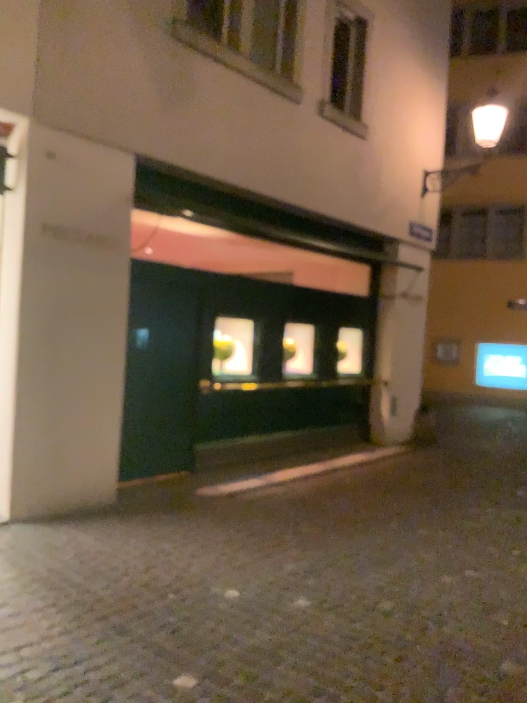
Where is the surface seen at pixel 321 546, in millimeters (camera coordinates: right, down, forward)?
(439, 1515, 4453)

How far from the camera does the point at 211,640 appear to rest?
3.03 meters

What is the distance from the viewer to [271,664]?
2.80 meters

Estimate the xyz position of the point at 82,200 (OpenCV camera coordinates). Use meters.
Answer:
(-1.49, -1.18, 4.91)

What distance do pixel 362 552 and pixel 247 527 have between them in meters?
0.98

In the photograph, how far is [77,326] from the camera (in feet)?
16.0

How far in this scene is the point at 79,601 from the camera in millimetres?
3422

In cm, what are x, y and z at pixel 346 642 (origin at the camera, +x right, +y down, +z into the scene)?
(42, 152, 302)

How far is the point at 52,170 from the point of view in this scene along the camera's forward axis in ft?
15.9

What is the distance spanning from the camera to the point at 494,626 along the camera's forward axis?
3.31 meters

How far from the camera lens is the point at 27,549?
409 centimetres

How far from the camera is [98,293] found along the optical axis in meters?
5.00

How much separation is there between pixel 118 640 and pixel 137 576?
76cm

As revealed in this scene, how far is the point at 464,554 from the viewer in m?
4.34
